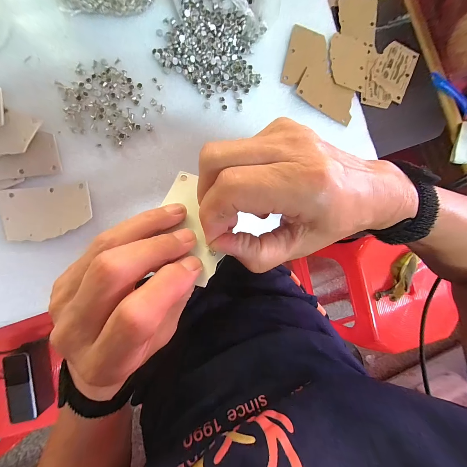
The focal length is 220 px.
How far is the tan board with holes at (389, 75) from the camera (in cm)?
30.6
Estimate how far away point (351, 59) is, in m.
0.290
